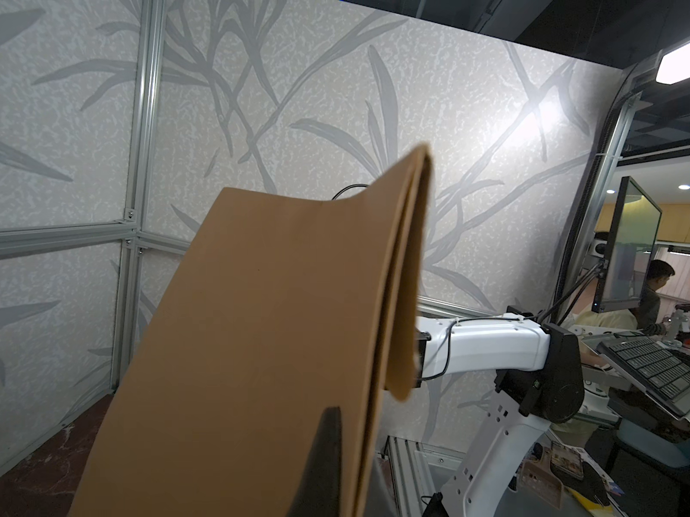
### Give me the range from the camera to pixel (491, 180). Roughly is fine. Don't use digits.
Six hundred eighty-five millimetres

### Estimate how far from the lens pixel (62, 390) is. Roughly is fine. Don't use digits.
Six hundred nineteen millimetres

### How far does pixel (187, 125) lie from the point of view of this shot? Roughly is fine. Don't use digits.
Six hundred eighty millimetres

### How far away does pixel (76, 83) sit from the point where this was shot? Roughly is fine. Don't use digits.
Five hundred fifteen millimetres

